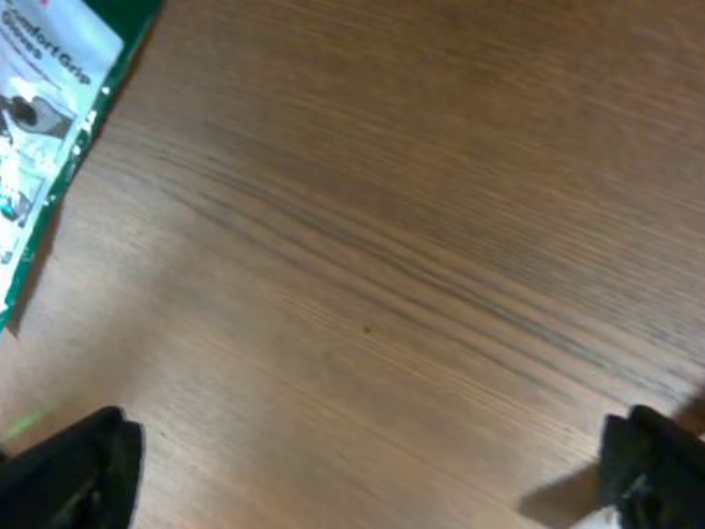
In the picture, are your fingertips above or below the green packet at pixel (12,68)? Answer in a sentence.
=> The fingertips appear below the green packet at pixel (12,68) in the picture.
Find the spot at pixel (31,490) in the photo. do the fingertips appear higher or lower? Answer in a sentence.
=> In the photo, the fingertips appear higher than the spot at pixel (31,490).
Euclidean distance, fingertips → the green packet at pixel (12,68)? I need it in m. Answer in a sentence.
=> From the fingertips, the distance to the green packet at pixel (12,68) comes to 0.248 m.
